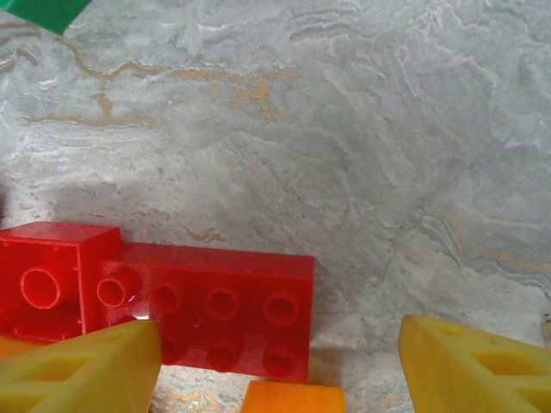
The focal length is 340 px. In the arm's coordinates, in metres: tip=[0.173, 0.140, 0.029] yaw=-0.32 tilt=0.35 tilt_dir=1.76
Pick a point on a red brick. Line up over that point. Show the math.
Red brick: at (216, 311)
Going straight down, the gripper lands at: (281, 331)
Error right in the image ≈ -0.017 m
Error up in the image ≈ 0.007 m
Image right, in the arm's axes = (cos(yaw), sin(yaw)) = (cos(-0.32), sin(-0.32)) = (0.949, -0.315)
Image up, in the arm's axes = (-sin(yaw), cos(yaw)) = (0.315, 0.949)
Move = error right × image right + error up × image up = -0.017 × (0.949, -0.315) + 0.007 × (0.315, 0.949) = (-0.014, 0.012) m
Goal = tip + move = (0.173, 0.140) + (-0.014, 0.012) = (0.159, 0.152) m
Distance to move = √((-0.014)² + 0.012²) = 0.018 m
Lined up before moving (within 0.02 m)? 0.018 < 0.02, so yes
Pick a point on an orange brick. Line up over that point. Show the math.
Orange brick: at (293, 398)
Going straight down, the gripper lands at: (281, 331)
Error right in the image ≈ 0.002 m
Error up in the image ≈ -0.027 m
Image right, in the arm's axes = (cos(yaw), sin(yaw)) = (cos(-0.32), sin(-0.32)) = (0.949, -0.315)
Image up, in the arm's axes = (-sin(yaw), cos(yaw)) = (0.315, 0.949)
Move = error right × image right + error up × image up = 0.002 × (0.949, -0.315) + (-0.027) × (0.315, 0.949) = (-0.007, -0.026) m
Goal = tip + move = (0.173, 0.140) + (-0.007, -0.026) = (0.166, 0.114) m
Distance to move = √((-0.007)² + (-0.026)²) = 0.027 m
Lined up before moving (within 0.02 m)? 0.027 ≥ 0.02, so no
